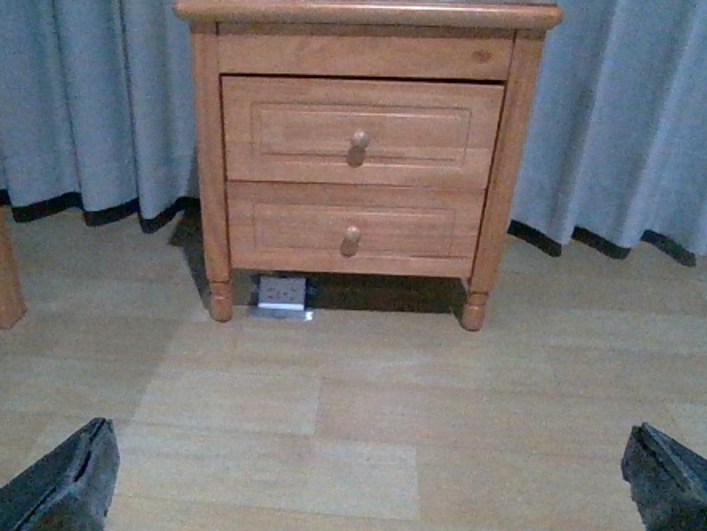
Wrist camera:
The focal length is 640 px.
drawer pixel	(360, 130)
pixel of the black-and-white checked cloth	black-and-white checked cloth not found
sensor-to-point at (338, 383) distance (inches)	36.5
